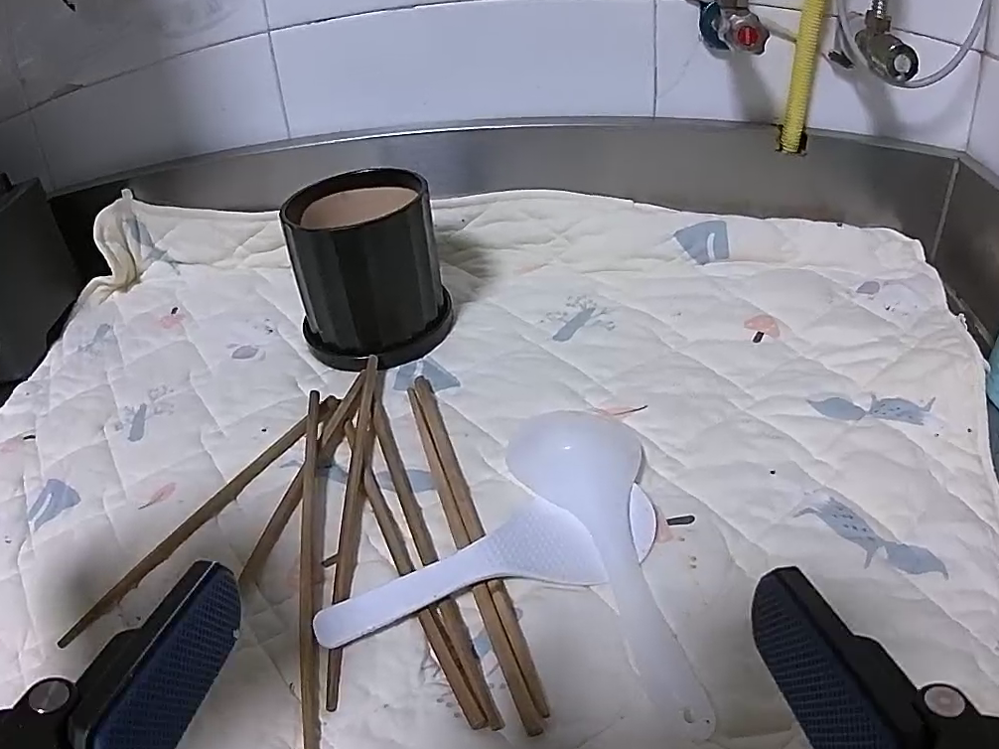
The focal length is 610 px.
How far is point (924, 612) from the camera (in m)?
0.24
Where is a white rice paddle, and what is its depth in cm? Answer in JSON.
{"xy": [580, 463], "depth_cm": 33.6}
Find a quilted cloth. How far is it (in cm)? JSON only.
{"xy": [795, 377], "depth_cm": 37.4}
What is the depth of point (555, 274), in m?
0.49
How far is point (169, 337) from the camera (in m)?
0.48
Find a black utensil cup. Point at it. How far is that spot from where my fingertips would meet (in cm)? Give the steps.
Where the fingertips would meet: pixel (498, 553), depth ≈ 12.9 cm
Black utensil cup: pixel (359, 234), depth ≈ 35.7 cm
Forward = object depth - fingertip depth = 35.7 - 12.9 = 22.8 cm
Right of the fingertips ≈ -8.2 cm
Down from the fingertips ≈ -12.8 cm
Distance = √(forward² + right² + down²) = √(22.8² + (-8.2)² + (-12.8)²) = 27.4 cm
